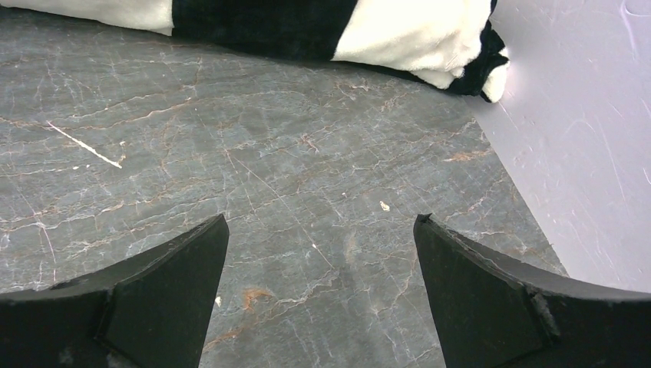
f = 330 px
Find the depth of point 476,15. (Unit: cm)
30.4
What's the camera depth reading for point 401,279? (Unit: cm)
23.7
Looking at this photo, what's the depth of point 181,198? (Unit: cm)
23.3
Find the depth of point 175,339. (Unit: cm)
9.7
How far is point 358,267 from where the picture was taken? (Unit: cm)
23.4
Which is the more faraway one, point 646,135 or point 344,330?
point 646,135
Work out how far point 344,330 is from point 476,15. (Unit: cm)
29.5
